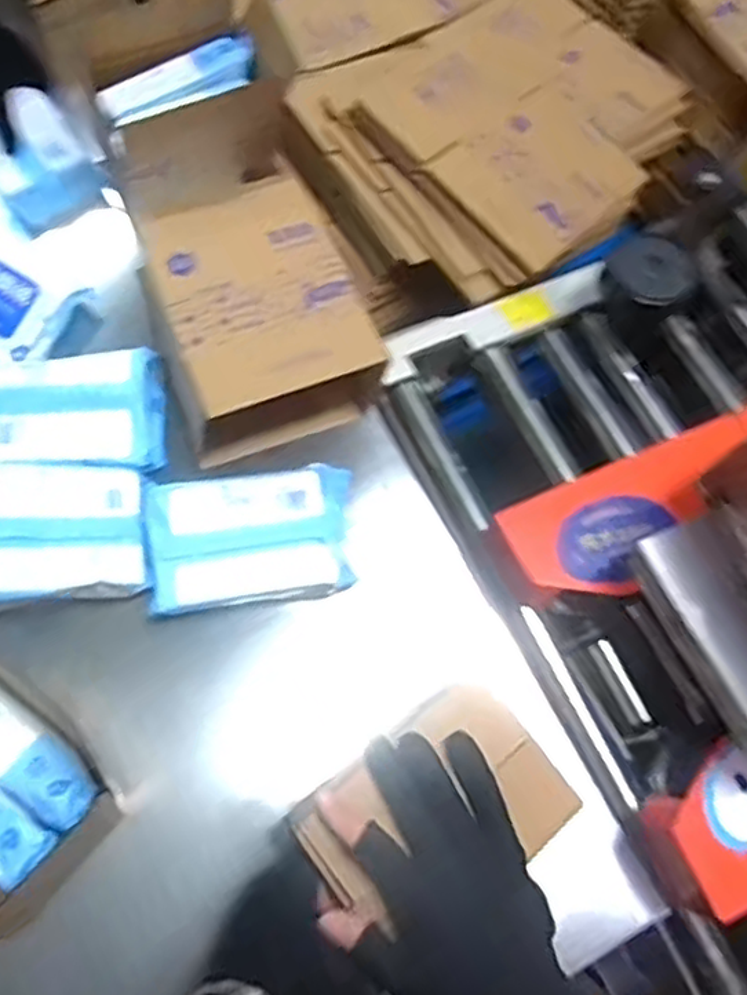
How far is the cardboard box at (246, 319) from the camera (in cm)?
70.2
